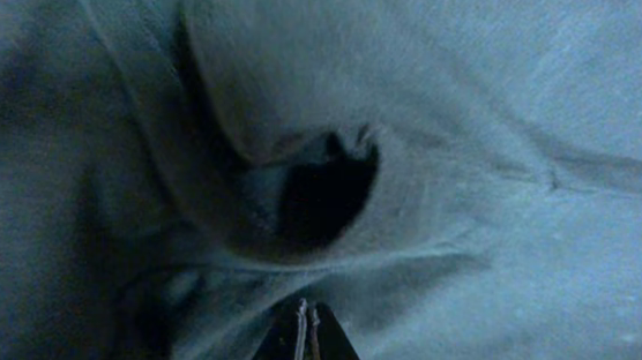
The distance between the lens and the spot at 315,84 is 11.2 centimeters.
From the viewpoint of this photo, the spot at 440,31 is 11.9 centimeters away.
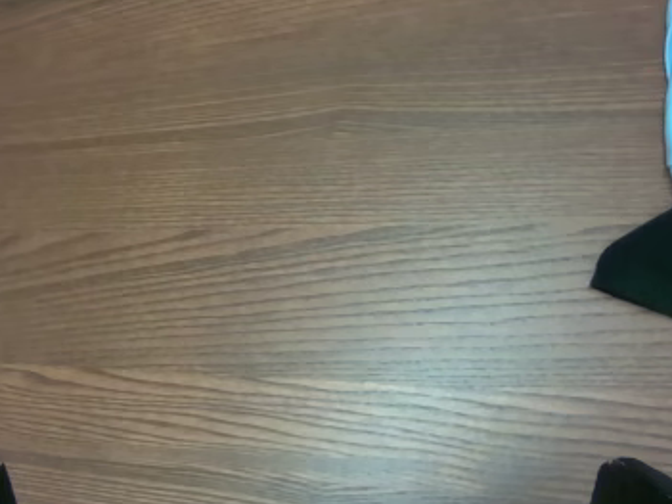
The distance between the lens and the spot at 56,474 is 49.3 centimeters.
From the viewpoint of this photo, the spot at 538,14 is 50.5 centimeters away.
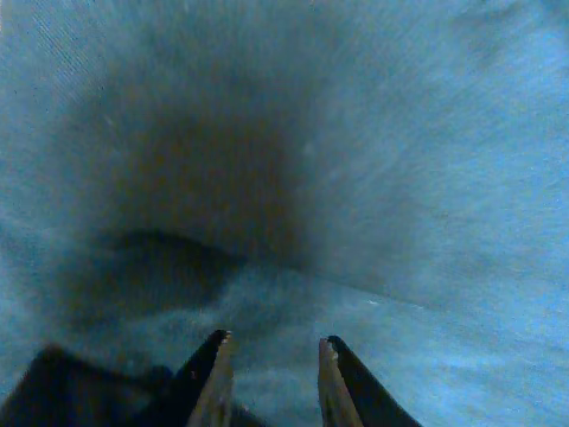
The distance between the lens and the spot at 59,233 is 12.1 centimeters.
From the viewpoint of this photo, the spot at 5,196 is 11.9 centimeters away.
